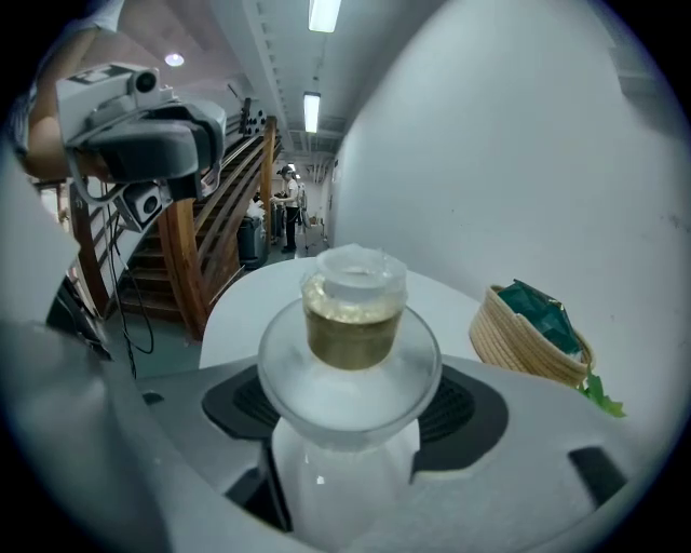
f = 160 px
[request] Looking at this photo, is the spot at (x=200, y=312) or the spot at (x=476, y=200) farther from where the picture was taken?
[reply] the spot at (x=200, y=312)
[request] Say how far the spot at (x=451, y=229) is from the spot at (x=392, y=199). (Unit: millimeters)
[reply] roughly 555 millimetres
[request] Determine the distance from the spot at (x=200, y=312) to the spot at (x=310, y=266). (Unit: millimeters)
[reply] roughly 1053 millimetres
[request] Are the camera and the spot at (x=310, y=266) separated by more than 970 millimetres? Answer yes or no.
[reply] no
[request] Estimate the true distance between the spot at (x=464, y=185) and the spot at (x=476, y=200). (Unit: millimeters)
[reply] roughly 78 millimetres
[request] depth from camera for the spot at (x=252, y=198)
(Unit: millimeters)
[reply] roughly 2069 millimetres
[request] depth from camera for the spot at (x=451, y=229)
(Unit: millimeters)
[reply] roughly 496 millimetres
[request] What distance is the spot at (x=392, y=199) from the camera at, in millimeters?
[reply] roughly 948 millimetres
